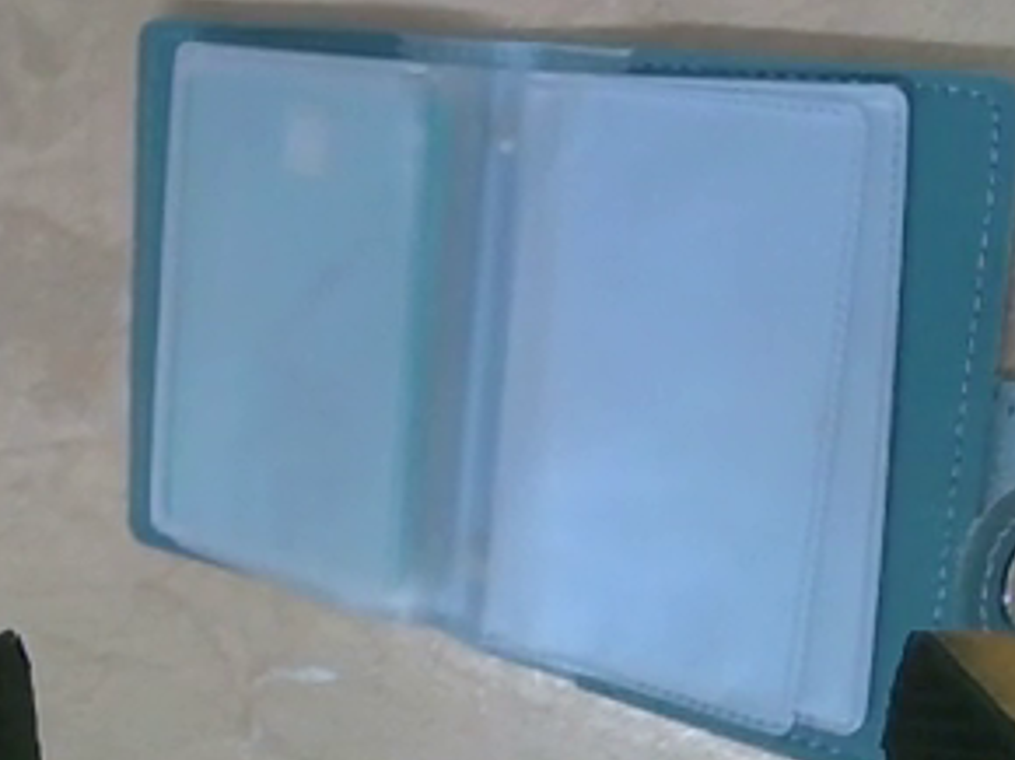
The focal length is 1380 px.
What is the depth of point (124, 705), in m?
0.288
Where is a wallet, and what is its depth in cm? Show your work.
Position in the image: (568, 351)
Opposite edges: (587, 683), (621, 47)
Apparent size = sqrt((621 - 587)^2 + (683 - 47)^2) = 637 px
True size ≈ 10.2 cm
Distance from the camera = focal length * true size / apparent size = 1380 * 10.2 / 637 = 22.1 cm
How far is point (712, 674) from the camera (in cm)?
21.0
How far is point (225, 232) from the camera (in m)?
0.252
